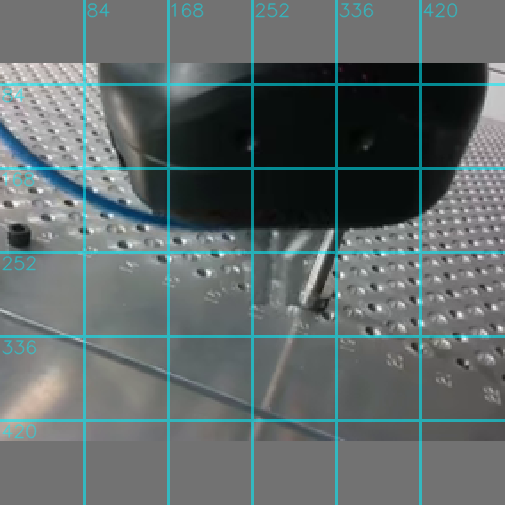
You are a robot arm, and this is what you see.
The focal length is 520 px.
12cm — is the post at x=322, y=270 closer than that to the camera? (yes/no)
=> No.
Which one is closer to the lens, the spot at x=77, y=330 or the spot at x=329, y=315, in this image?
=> The spot at x=77, y=330.
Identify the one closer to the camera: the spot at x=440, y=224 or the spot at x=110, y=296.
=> The spot at x=110, y=296.
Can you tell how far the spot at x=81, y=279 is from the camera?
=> 21.2cm.
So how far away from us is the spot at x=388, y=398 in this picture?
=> 19.7cm.
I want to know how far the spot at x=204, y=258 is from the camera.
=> 25.0cm.
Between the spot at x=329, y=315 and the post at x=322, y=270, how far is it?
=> 2.1cm.
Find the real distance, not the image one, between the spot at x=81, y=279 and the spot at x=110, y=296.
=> 1.6cm.
